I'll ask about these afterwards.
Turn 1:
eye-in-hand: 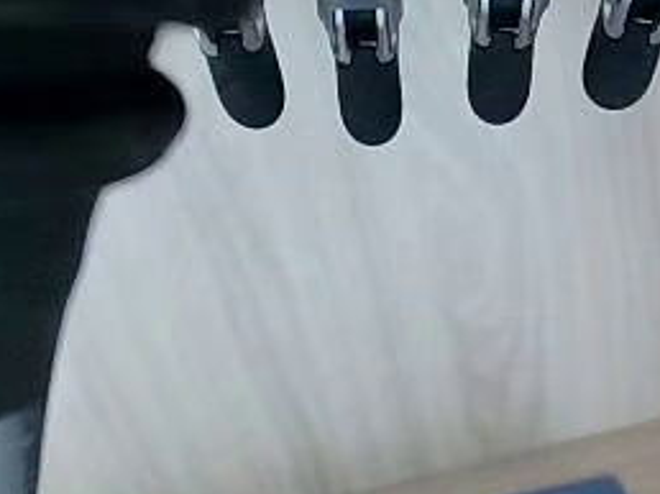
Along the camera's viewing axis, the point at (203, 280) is 43 centimetres out.
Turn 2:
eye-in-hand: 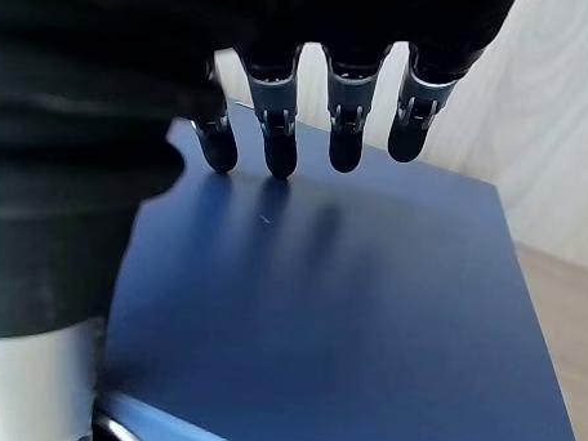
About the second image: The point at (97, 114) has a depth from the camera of 5 centimetres.
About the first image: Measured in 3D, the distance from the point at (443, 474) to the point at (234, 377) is 13 centimetres.
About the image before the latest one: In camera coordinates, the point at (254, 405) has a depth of 45 centimetres.
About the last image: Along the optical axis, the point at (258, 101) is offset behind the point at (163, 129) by 9 centimetres.
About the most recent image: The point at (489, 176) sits 31 centimetres from the camera.
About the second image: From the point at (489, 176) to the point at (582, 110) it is 7 centimetres.
